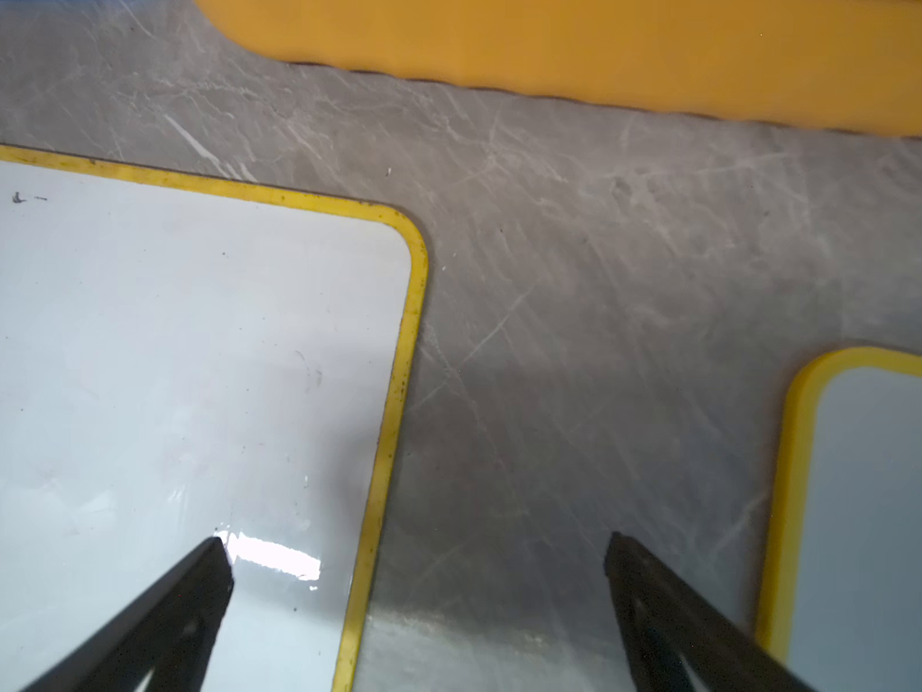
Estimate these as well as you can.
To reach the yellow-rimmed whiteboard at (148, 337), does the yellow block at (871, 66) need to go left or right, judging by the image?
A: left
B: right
A
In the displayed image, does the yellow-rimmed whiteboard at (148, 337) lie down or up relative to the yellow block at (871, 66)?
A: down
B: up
A
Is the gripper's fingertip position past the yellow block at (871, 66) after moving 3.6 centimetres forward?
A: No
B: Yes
A
